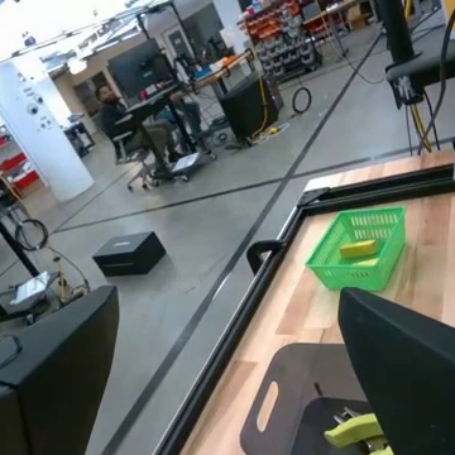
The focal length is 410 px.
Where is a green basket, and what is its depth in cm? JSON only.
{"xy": [378, 223], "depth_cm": 65.6}
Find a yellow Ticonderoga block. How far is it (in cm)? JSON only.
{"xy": [363, 248], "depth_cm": 61.5}
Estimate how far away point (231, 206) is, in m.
3.178
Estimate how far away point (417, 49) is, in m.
0.879
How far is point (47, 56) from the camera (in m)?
4.932
